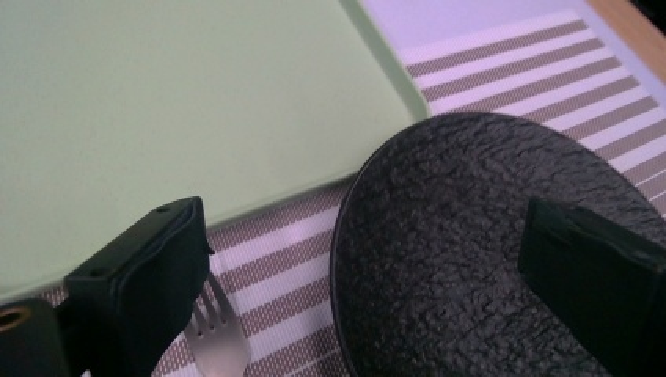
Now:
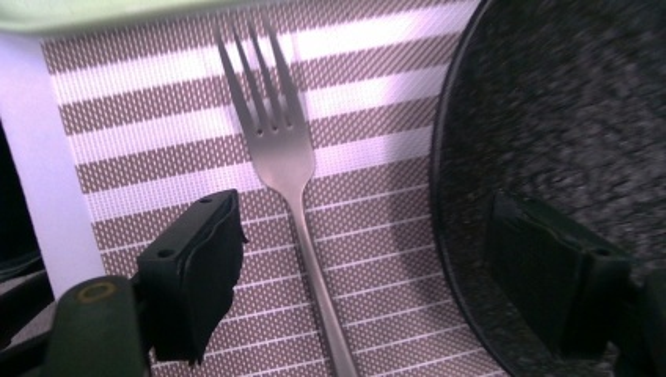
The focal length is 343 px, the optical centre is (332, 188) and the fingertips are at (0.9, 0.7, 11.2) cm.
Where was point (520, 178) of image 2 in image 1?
[413, 319]
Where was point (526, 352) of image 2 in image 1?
out of view
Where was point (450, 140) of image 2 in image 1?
[345, 305]
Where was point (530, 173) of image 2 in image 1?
[418, 314]
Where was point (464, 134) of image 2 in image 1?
[355, 297]
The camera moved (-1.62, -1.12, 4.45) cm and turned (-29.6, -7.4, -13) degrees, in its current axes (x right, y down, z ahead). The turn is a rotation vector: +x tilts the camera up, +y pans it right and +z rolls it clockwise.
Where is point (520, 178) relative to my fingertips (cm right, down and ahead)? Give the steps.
Same point in image 1: (413, 319)
Lens distortion: small
Without the rotation = (413, 319) rotated by (29.6, 7.4, 13) degrees = (444, 157)
Shift in x = 444 - 520 = -76 px
Pixels from centre = 444 - 332 = 112 px
Depth = (focal length * move right - pixels from centre * move ahead) / shift = (343 * (-1.62) - 112 * 4.45) / (-76) = (-555.66 - 498.4) / (-76) = -1054.06 / (-76) = 13.9 cm
Right of the camera = (x - centre x) * depth / focal length = (520 - 332) * 13.9 / 343 = 7.6 cm
Down from the camera = (y - centre y) * depth / focal length = (178 - 188) * 13.9 / 343 = -0.4 cm
From the fingertips = (right, down, depth) - fingertips = (7.6, -0.4, 13.9) - (0.9, 0.7, 11.2) = (6.7, -1.1, 2.7) cm
Between the fingers? no
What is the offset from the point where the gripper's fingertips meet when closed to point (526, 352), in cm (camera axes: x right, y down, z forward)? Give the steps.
Same point in image 1: out of view, so can't triangulate
Depth by eye ~ 13.3 cm
Right of the camera ~ 7.6 cm
Down from the camera ~ 6.5 cm
From the fingertips = (right, down, depth) - fingertips = (7.6, 6.5, 13.3) - (0.9, 0.7, 11.2) = (6.7, 5.8, 2.1) cm
Between the fingers? no
